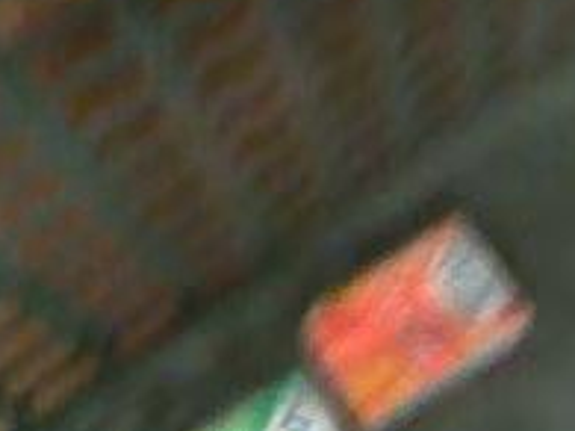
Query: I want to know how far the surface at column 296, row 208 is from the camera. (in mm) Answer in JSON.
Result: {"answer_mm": 386}
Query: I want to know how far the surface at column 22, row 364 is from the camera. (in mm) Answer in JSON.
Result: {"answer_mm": 359}
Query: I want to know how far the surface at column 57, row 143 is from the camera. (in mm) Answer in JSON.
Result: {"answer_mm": 278}
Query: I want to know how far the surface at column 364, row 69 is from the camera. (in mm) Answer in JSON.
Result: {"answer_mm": 337}
